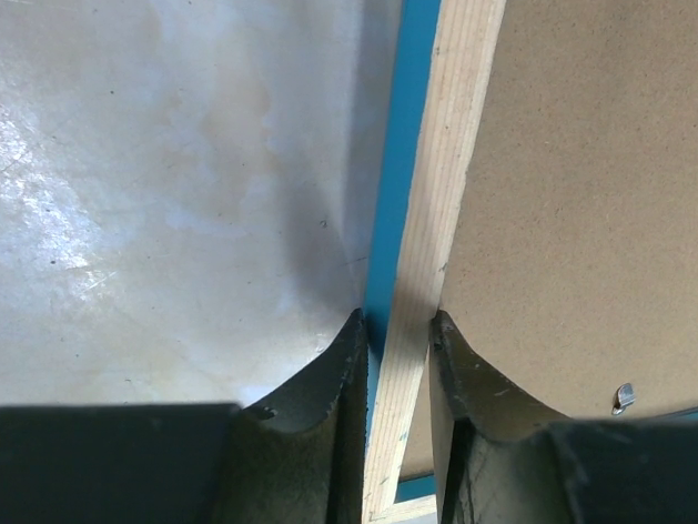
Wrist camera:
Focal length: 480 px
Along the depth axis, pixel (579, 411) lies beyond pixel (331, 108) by 9.1 cm.
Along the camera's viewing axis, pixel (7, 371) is 13.3 cm out.
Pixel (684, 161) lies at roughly 14.1 cm from the camera.
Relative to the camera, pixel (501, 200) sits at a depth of 13.3 cm.
